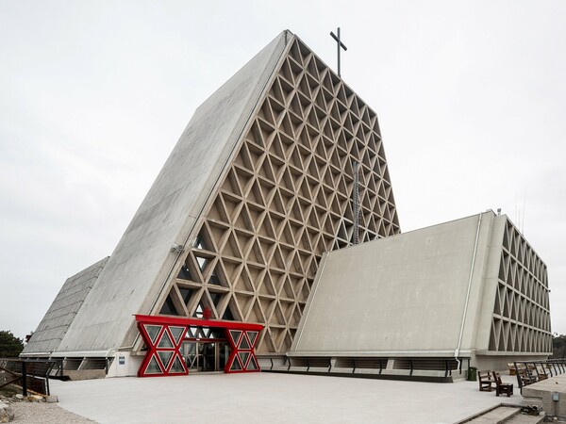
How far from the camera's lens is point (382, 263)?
28984mm

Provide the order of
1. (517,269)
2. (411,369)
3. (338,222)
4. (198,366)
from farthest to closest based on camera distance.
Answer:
(338,222) > (517,269) > (198,366) > (411,369)

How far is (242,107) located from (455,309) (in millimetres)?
18433

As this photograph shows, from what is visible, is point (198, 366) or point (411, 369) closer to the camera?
point (411, 369)

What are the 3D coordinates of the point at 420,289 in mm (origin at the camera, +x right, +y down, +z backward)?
(7797, 4421, -25250)

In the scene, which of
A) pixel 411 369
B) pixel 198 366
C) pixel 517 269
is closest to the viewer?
pixel 411 369

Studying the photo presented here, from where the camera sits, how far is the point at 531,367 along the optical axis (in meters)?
15.6

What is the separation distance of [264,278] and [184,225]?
24.8 feet

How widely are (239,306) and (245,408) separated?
57.0 feet

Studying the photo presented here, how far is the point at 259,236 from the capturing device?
29.8 metres

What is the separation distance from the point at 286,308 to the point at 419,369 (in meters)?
10.9

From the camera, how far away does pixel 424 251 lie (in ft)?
88.7

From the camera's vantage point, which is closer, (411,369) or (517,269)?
(411,369)

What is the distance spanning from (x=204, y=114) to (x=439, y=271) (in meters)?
23.8

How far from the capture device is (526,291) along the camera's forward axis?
106ft

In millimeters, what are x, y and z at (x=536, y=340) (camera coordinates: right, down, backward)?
(19767, 10049, -34688)

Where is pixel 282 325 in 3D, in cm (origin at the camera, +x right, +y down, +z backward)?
(-3, 771, -3016)

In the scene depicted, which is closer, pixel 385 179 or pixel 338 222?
pixel 338 222

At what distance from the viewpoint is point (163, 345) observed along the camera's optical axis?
72.2 feet

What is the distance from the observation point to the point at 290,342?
99.9ft

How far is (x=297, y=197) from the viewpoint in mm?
33500

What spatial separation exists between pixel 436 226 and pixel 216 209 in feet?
45.0

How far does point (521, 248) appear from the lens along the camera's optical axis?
30750mm
